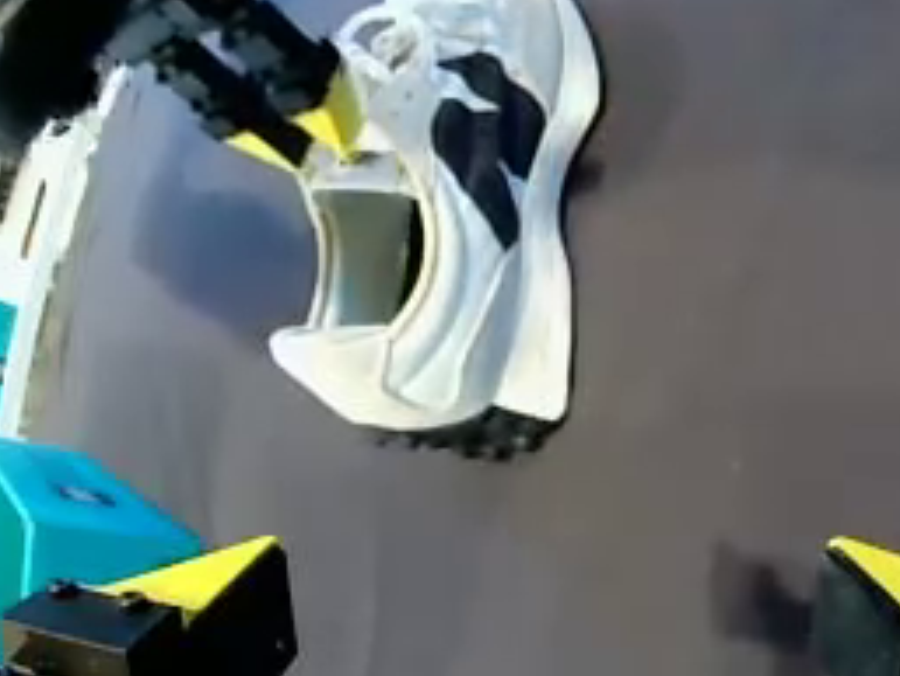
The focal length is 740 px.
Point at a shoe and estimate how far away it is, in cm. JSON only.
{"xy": [435, 327], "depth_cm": 29.1}
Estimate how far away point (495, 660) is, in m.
0.31
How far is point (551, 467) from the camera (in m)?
0.32
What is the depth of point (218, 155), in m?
0.65
